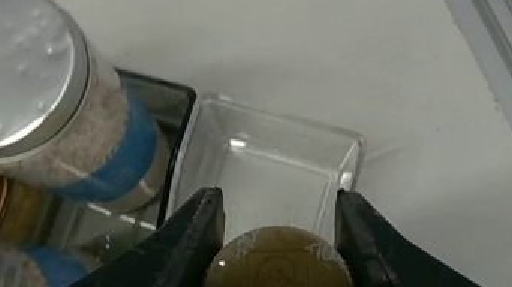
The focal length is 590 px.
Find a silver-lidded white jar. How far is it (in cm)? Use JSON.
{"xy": [8, 85], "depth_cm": 18.0}
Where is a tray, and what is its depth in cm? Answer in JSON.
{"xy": [280, 168], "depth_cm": 32.6}
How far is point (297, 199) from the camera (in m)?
0.321
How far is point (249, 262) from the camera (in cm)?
9.7
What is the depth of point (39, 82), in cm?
18.1
